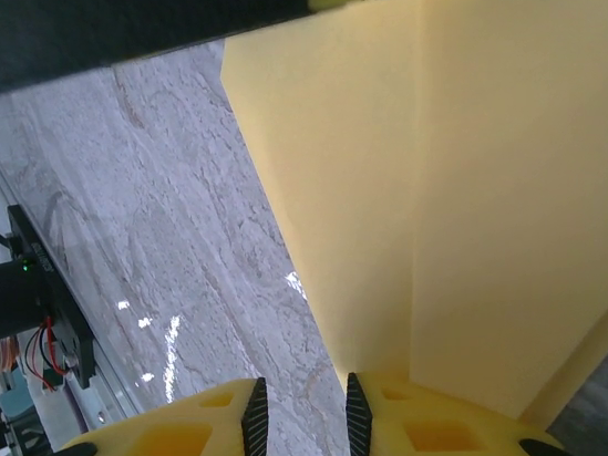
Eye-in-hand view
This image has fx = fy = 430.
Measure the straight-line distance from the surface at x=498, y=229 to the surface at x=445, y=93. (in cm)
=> 2.4 cm
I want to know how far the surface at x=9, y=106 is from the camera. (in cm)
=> 34.5 cm
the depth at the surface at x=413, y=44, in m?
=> 0.074 m
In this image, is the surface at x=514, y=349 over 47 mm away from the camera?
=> yes
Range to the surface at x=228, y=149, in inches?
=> 4.9 in
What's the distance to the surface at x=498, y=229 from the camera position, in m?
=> 0.070 m
